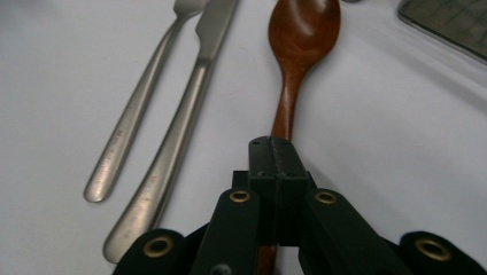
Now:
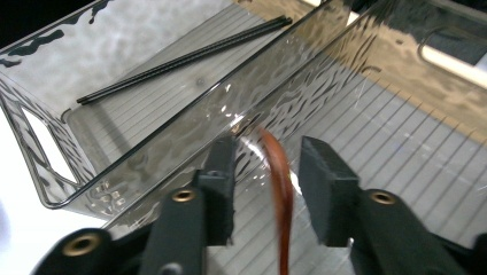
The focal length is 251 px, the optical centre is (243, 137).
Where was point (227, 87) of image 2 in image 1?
out of view
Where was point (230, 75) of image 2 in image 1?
out of view
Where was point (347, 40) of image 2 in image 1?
out of view
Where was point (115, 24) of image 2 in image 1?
out of view
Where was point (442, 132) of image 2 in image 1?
out of view
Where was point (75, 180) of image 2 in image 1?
out of view
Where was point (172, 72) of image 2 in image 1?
out of view
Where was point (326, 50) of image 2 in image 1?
out of view
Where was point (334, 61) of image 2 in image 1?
out of view
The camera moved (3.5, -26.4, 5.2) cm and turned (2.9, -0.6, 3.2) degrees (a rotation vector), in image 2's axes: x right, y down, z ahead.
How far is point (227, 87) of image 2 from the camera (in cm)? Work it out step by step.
Same point in image 1: out of view, so can't triangulate
Depth by eye: about 15.6 cm
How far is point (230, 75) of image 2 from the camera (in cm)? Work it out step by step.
Same point in image 1: out of view, so can't triangulate
Depth by eye: about 15.4 cm
